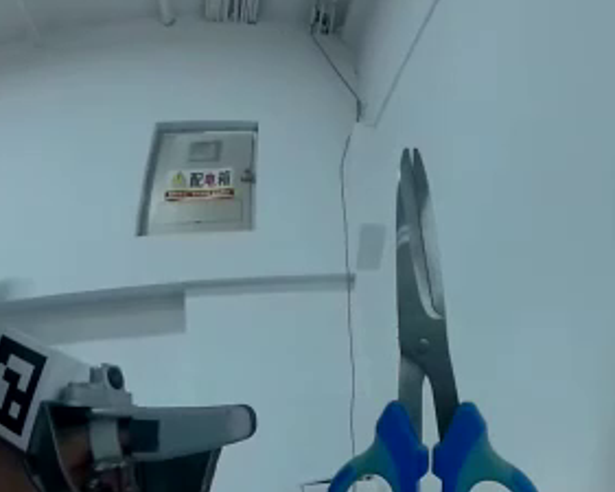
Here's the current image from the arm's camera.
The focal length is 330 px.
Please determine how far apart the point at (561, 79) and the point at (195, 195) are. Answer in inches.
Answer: 53.5 inches
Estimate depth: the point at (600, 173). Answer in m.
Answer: Estimated at 0.367 meters.
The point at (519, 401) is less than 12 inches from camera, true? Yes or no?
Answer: no
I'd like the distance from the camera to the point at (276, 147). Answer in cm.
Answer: Close to 159.7 centimeters.
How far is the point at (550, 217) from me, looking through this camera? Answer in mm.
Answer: 464 millimeters.
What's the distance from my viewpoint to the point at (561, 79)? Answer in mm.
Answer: 451 millimeters from the camera.
